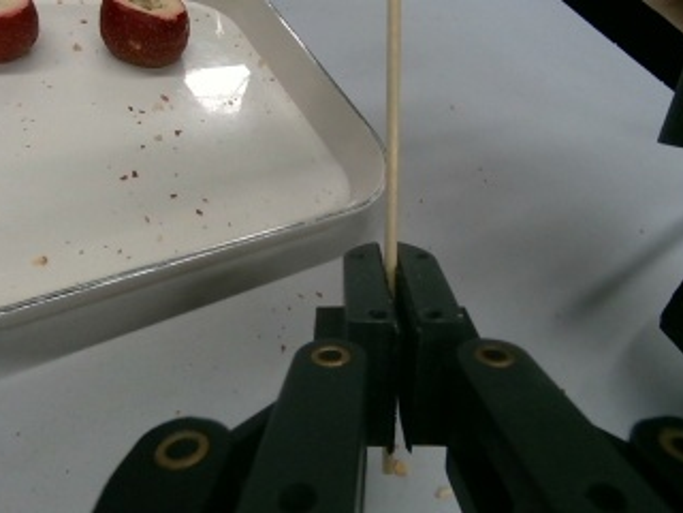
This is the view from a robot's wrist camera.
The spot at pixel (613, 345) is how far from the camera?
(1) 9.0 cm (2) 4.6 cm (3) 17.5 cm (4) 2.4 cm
(3)
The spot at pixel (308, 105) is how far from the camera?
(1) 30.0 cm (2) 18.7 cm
(2)
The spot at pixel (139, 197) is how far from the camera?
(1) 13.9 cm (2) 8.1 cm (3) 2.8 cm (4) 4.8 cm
(1)
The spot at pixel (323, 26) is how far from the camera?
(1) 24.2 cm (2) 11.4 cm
(1)
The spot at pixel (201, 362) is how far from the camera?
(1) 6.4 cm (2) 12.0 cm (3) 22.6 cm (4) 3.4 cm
(2)
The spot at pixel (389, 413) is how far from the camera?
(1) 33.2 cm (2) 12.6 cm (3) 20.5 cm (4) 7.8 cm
(4)
